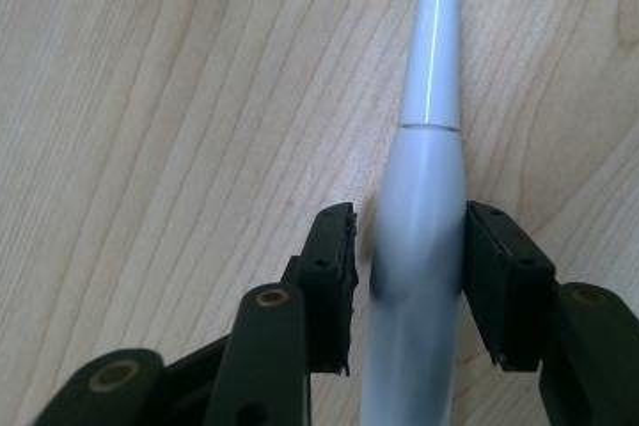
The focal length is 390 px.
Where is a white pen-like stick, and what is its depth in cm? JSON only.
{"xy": [407, 393], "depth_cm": 8.6}
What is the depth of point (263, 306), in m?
0.067
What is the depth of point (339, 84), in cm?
11.4
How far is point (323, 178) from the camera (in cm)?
11.8
